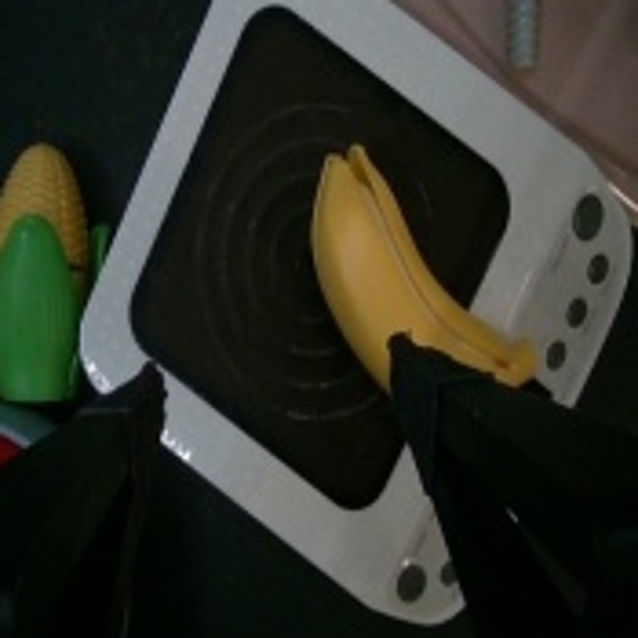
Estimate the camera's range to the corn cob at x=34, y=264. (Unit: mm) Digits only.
208
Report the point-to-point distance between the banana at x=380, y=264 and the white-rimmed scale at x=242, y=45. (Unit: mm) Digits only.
85
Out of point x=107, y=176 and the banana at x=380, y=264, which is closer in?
banana at x=380, y=264
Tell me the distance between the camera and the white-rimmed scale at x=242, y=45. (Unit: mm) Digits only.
217
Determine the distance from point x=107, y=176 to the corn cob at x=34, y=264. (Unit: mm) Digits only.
49
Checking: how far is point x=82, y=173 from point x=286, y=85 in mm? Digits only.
97
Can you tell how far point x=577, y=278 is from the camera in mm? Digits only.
229
